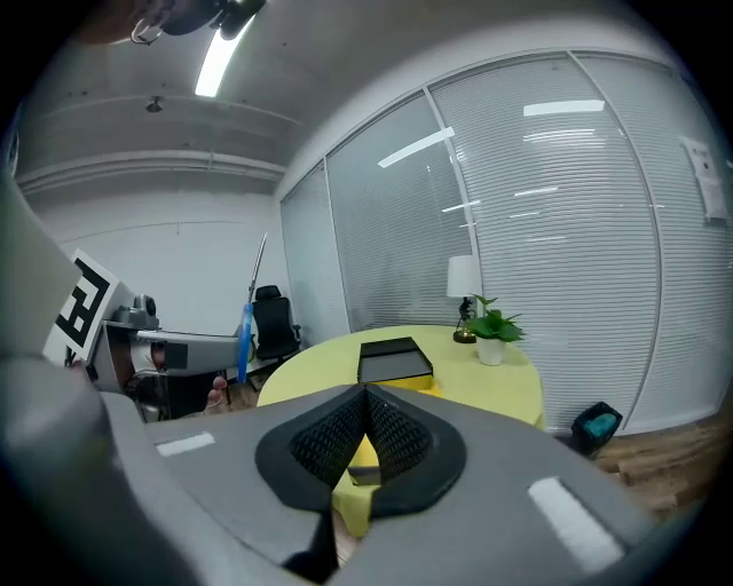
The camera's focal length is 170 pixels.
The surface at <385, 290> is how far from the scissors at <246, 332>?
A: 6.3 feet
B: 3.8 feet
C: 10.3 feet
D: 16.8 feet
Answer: B
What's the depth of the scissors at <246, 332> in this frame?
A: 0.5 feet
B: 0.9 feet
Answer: A
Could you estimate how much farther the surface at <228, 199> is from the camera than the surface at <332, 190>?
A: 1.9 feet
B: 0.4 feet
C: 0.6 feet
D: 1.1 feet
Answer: D
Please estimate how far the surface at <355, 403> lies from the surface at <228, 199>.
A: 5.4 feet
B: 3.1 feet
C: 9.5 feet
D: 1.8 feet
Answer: C
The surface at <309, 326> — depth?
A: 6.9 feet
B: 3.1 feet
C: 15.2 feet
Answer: A
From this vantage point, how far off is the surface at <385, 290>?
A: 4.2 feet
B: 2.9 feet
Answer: A
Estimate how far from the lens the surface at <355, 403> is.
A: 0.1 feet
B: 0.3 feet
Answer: B
